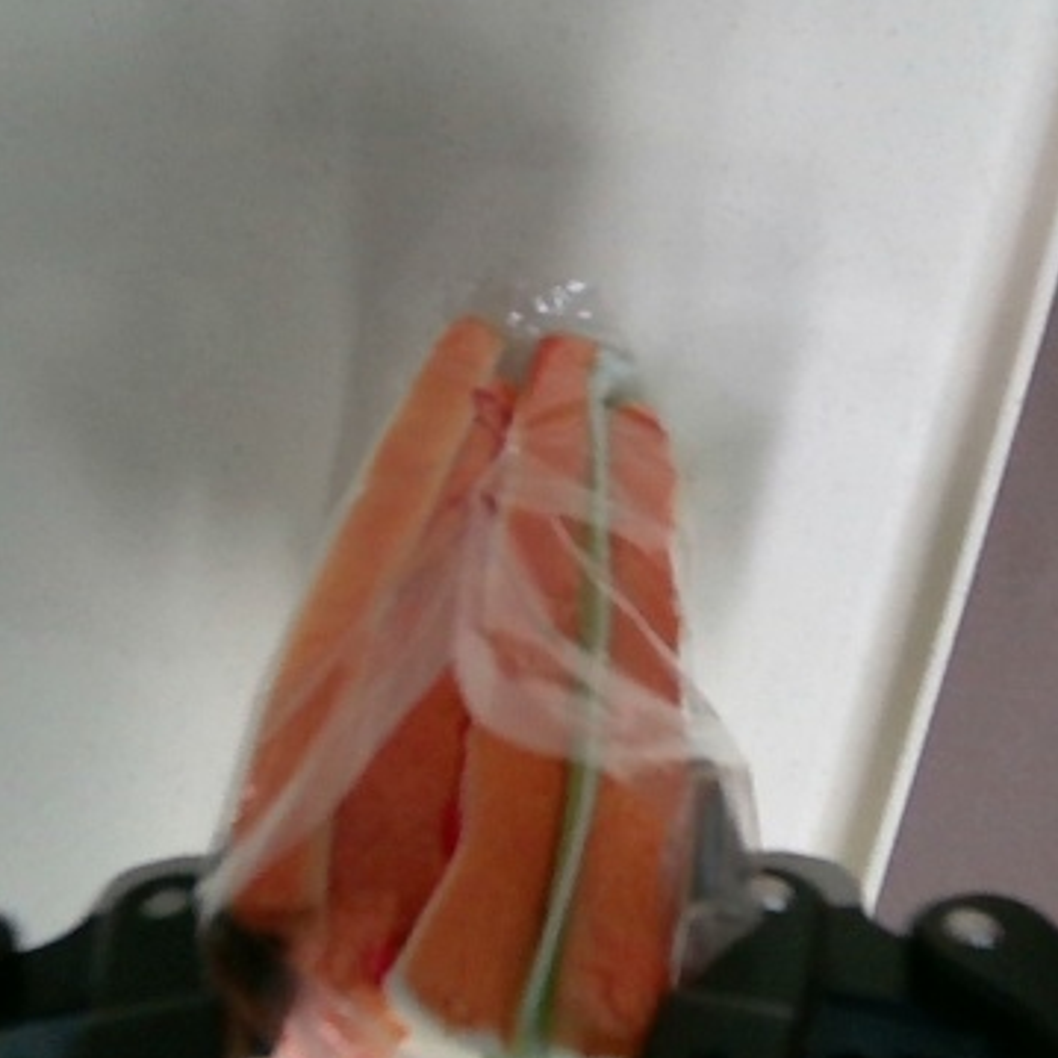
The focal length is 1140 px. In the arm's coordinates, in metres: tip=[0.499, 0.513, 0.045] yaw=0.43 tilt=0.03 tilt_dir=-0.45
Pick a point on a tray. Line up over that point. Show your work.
Tray: pixel (66, 131)
Where the gripper would land: (518, 648)
Error right in the picture ≈ -0.073 m
Error up in the picture ≈ 0.093 m
Picture right, in the arm's axes = (cos(yaw), sin(yaw)) = (cos(0.43), sin(0.43)) = (0.909, 0.417)
Picture up, in the arm's axes = (-sin(yaw), cos(yaw)) = (-0.417, 0.909)
Move = error right × picture right + error up × picture up = -0.073 × (0.909, 0.417) + 0.093 × (-0.417, 0.909) = (-0.105, 0.054) m
Goal = tip + move = (0.499, 0.513) + (-0.105, 0.054) = (0.394, 0.567) m
Distance to move = √((-0.105)² + 0.054²) = 0.118 m
Lined up before moving (within 0.02 m)? 0.118 ≥ 0.02, so no
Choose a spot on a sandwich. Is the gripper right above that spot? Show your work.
Sandwich: pixel (508, 694)
Where the gripper would land: (518, 648)
Error right in the picture ≈ 0.003 m
Error up in the picture ≈ 0.028 m (measured in the arm's xy plane; from this camera angle, the point appears below the landing spot)
Picture right, in the arm's axes = (cos(yaw), sin(yaw)) = (cos(0.43), sin(0.43)) = (0.909, 0.417)
Picture up, in the arm's axes = (-sin(yaw), cos(yaw)) = (-0.417, 0.909)
Move = error right × picture right + error up × picture up = 0.003 × (0.909, 0.417) + 0.028 × (-0.417, 0.909) = (-0.009, 0.027) m
Goal = tip + move = (0.499, 0.513) + (-0.009, 0.027) = (0.490, 0.540) m
Distance to move = √((-0.009)² + 0.027²) = 0.028 m
Lined up (within 0.02 m)? 0.028 ≥ 0.02, so no
